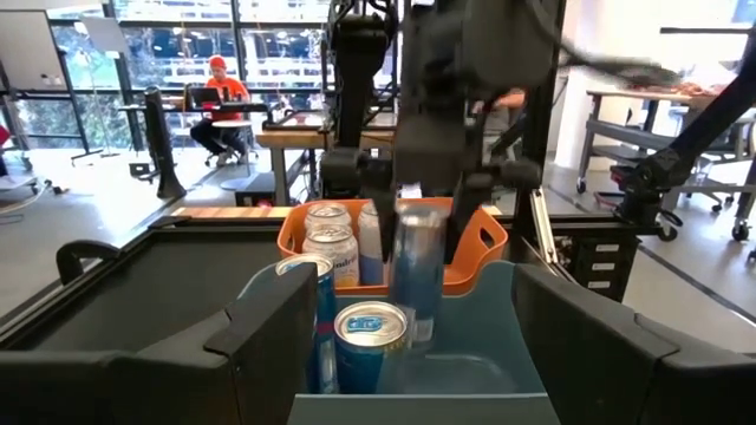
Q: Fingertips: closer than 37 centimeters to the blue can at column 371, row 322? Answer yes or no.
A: yes
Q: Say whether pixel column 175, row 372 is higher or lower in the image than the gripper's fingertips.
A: lower
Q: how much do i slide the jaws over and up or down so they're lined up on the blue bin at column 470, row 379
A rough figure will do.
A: right: 8 centimeters, down: 24 centimeters
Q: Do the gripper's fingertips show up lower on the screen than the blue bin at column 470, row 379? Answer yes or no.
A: no
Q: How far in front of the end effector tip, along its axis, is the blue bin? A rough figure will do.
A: roughly 22 centimeters
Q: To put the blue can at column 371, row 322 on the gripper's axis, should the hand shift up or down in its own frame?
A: down
